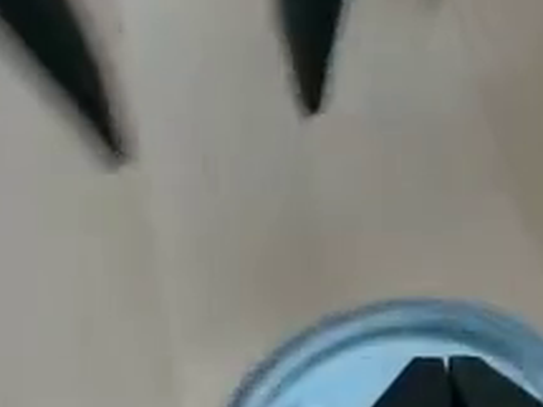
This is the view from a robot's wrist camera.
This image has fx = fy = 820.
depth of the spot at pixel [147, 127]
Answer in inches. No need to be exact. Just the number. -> 9
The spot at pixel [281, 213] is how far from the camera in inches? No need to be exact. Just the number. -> 8
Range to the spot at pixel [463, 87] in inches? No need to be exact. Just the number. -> 8
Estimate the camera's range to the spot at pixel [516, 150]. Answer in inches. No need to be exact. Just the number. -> 8
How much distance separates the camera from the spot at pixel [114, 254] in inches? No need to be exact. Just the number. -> 9
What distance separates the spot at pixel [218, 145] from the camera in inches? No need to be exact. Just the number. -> 9
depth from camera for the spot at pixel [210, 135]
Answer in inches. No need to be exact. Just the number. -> 9
